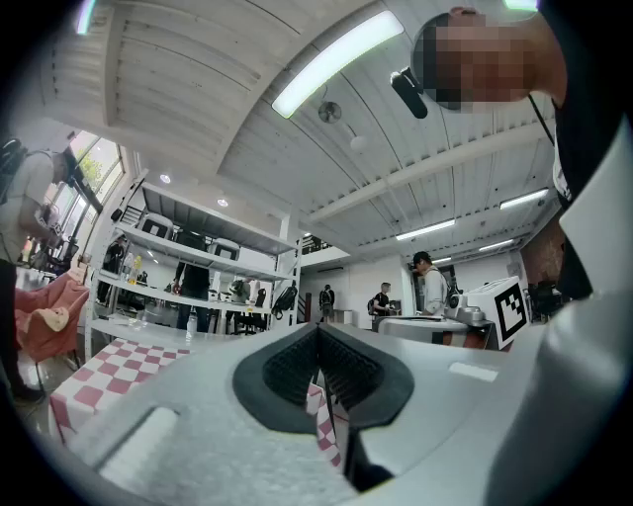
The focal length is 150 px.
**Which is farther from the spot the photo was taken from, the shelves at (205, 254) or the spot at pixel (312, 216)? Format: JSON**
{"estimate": "spot at pixel (312, 216)"}

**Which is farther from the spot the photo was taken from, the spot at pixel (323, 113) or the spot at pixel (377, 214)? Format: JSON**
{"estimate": "spot at pixel (377, 214)"}

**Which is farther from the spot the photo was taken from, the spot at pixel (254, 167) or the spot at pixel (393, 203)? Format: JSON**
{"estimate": "spot at pixel (393, 203)"}

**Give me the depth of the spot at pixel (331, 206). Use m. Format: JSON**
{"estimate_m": 2.80}

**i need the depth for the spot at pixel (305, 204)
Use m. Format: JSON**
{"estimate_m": 2.93}

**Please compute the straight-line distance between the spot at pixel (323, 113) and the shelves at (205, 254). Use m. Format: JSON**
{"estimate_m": 1.72}

